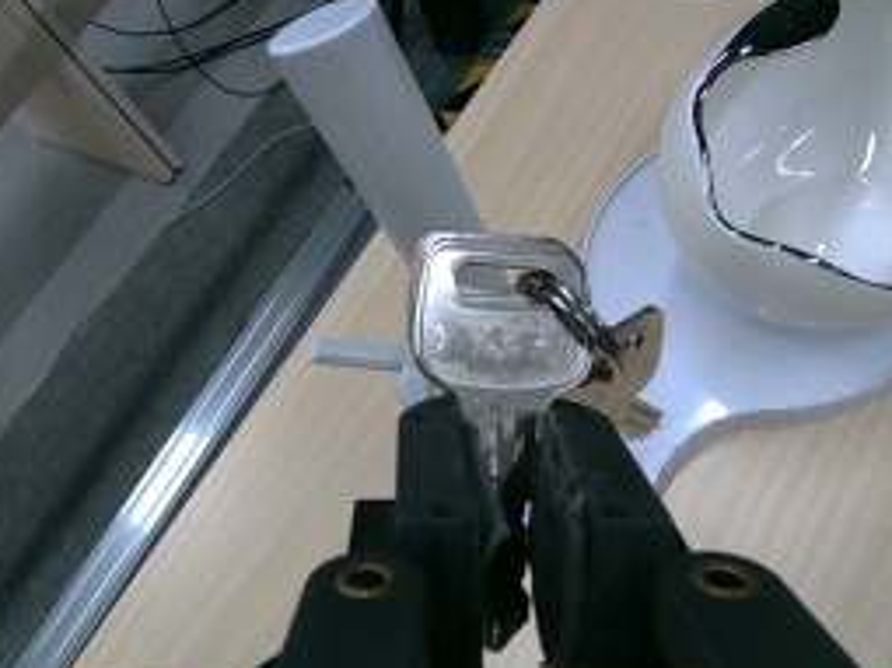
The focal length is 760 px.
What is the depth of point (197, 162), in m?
1.783
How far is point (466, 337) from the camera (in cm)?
11.9
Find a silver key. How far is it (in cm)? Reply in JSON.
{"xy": [494, 347], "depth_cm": 11.9}
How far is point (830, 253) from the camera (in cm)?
35.6
